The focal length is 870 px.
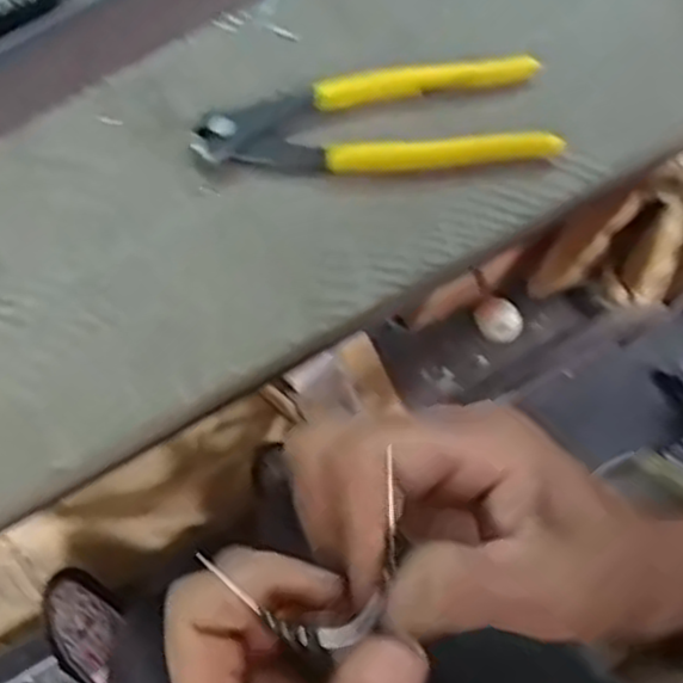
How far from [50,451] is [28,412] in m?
0.02

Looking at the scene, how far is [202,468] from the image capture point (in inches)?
41.27

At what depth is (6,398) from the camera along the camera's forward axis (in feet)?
1.14

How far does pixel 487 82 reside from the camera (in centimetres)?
44.5

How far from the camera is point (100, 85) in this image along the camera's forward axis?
1.388 feet

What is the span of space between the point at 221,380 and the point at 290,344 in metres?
0.03

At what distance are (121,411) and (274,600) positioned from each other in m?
0.17

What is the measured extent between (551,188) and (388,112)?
83 millimetres

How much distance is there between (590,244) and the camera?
1.16 metres

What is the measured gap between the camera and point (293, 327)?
381 millimetres

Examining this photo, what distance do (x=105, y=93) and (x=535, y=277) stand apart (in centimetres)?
89.9

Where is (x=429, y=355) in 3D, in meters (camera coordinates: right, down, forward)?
(0.114, 0.023, 1.295)

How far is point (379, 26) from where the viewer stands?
0.46 metres

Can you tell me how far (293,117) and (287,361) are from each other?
0.12 metres

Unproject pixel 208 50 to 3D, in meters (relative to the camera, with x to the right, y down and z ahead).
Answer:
(-0.070, -0.146, 0.443)

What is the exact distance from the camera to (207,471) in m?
1.05

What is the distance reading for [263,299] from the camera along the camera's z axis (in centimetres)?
38.2

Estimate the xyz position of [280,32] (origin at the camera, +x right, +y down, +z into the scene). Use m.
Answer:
(-0.035, -0.154, 0.451)
